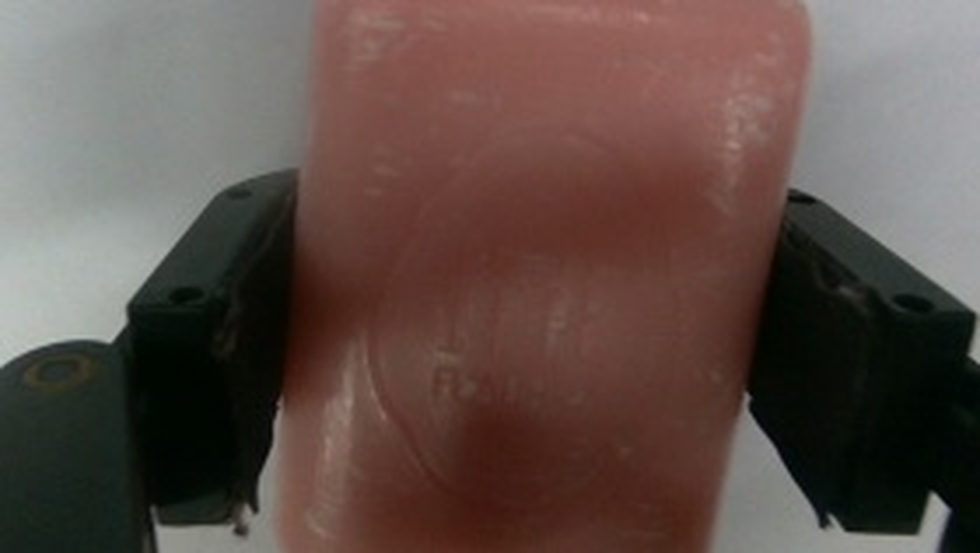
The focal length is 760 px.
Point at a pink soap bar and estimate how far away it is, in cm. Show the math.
Pixel: (561, 92)
Opposite edges: (299, 257), (758, 308)
Span in the image = sqrt((758 - 299)^2 + (308 - 257)^2) = 462 px
Actual span: about 4.6 cm
Depth = focal length * actual span / span in the image = 760 * 4.6 / 462 = 7.6 cm
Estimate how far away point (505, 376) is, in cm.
7.5
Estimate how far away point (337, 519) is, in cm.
7.8
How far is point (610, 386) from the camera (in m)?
0.075
